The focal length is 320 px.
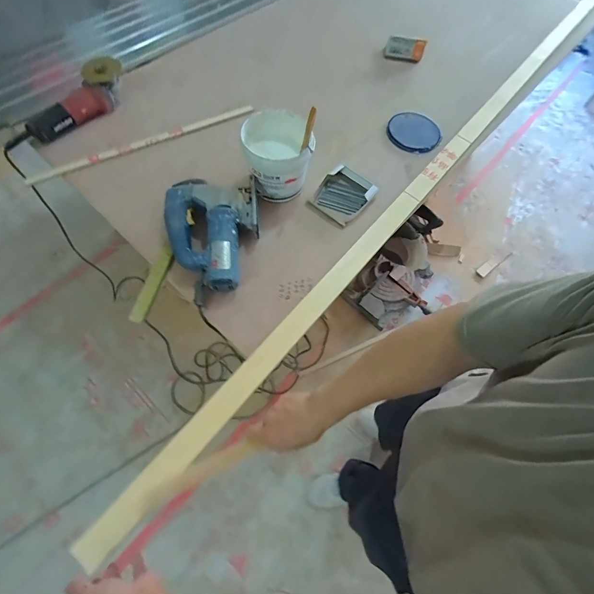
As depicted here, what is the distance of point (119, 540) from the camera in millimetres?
489

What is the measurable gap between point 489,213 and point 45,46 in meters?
2.462

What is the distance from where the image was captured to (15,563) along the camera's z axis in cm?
107.7

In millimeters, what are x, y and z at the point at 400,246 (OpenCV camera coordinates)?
(413, -204, 1253)

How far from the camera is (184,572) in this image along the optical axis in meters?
1.050

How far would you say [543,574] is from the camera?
0.607 feet

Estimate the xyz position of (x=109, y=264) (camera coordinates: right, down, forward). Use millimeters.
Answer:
(-770, -134, 1313)

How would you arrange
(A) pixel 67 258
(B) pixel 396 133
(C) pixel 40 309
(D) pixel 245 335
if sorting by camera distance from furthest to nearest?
(A) pixel 67 258
(C) pixel 40 309
(B) pixel 396 133
(D) pixel 245 335

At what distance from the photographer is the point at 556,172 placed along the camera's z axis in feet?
6.583

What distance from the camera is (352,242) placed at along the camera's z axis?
749mm

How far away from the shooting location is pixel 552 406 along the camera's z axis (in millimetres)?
215

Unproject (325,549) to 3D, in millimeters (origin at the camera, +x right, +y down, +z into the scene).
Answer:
(99, 881, 1124)

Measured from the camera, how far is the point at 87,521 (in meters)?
1.145

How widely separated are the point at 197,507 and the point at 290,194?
43.83 inches

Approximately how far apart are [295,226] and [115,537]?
65.7 centimetres

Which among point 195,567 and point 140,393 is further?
point 140,393

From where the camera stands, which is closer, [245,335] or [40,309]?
[245,335]

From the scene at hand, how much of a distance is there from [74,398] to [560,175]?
2.933 meters

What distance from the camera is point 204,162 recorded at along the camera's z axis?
104.0 cm

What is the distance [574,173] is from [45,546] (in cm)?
323.2

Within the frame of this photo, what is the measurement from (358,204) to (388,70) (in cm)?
63.0

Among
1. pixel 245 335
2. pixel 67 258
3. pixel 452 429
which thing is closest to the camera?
pixel 452 429

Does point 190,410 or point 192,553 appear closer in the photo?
point 192,553
